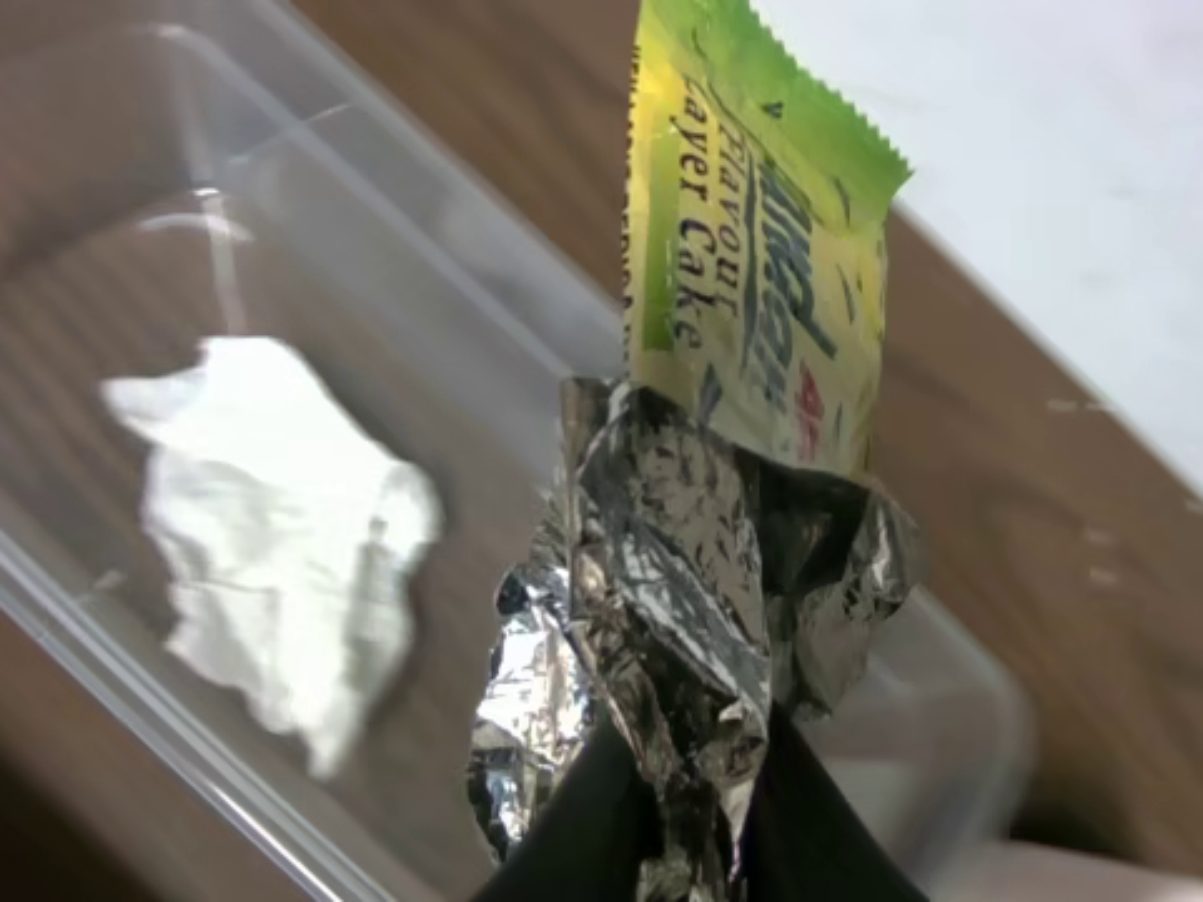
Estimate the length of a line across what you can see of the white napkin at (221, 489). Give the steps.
Physical size ~ 12.5 cm
Edge pixels: (107, 380), (398, 660)
Size in pixels = sqrt((398 - 107)**2 + (660 - 380)**2) = 404 px
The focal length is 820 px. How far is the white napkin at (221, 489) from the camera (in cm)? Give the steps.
Depth = focal length * physical size / size in pixels = 820 * 12.5 / 404 = 25.4 cm
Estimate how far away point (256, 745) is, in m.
0.229
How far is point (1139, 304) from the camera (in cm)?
38.0
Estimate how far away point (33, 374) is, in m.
0.243
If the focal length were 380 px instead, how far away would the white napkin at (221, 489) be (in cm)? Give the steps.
Depth = focal length * physical size / size in pixels = 380 * 12.5 / 404 = 11.8 cm
